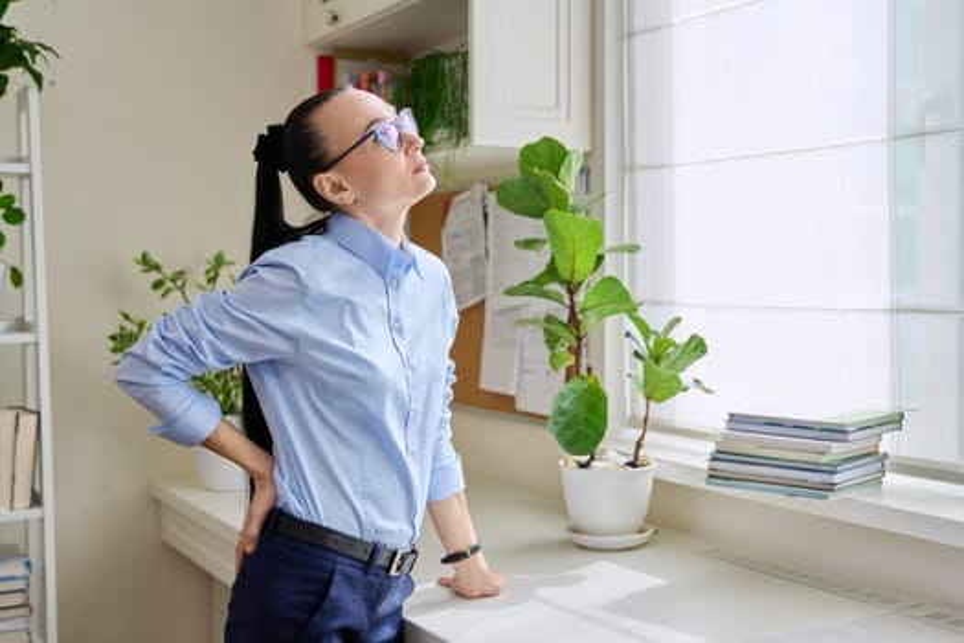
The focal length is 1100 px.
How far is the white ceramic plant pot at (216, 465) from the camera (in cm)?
242.8
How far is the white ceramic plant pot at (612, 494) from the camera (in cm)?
182.9
